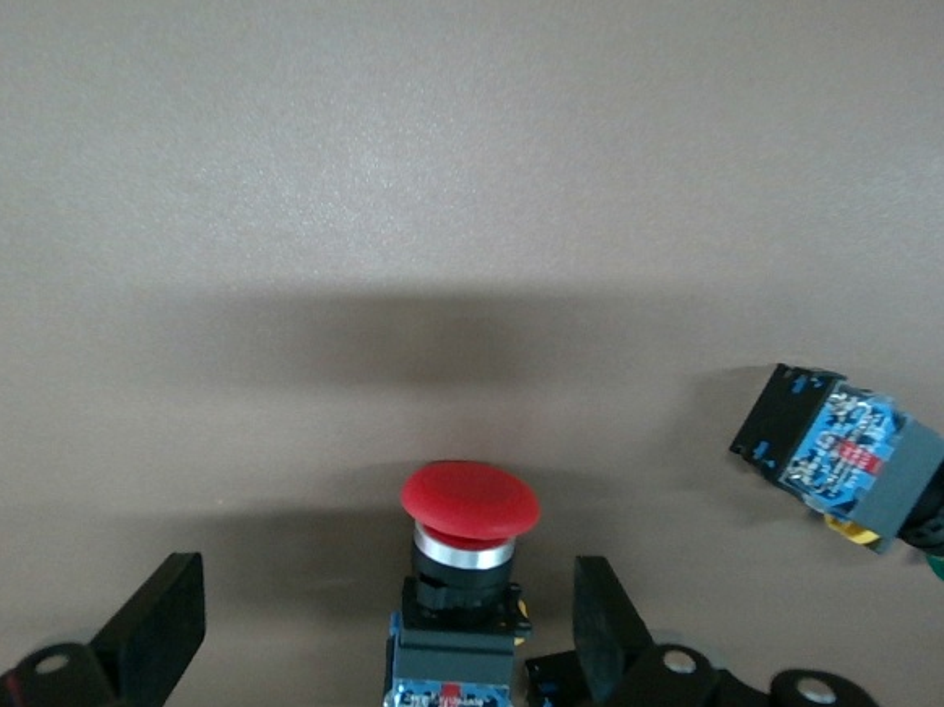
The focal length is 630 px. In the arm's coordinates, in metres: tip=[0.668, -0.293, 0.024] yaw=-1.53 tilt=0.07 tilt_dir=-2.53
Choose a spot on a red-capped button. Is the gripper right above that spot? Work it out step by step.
Red-capped button: pixel (466, 545)
Spot straight below the gripper: (393, 512)
Error right in the picture ≈ 0.020 m
Error up in the picture ≈ 0.002 m
Picture right, in the arm's axes = (cos(yaw), sin(yaw)) = (cos(-1.53), sin(-1.53)) = (0.041, -0.999)
Picture up, in the arm's axes = (-sin(yaw), cos(yaw)) = (0.999, 0.041)
Move = error right * picture right + error up * picture up = 0.020 * (0.041, -0.999) + 0.002 * (0.999, 0.041) = (0.003, -0.020) m
New position = tip + move = (0.668, -0.293) + (0.003, -0.020) = (0.671, -0.313) m
Length of the move = sqrt(0.003^2 + (-0.020)^2) = 0.02022 m
Lined up (within 0.02 m)? 0.02022 >= 0.02, so no
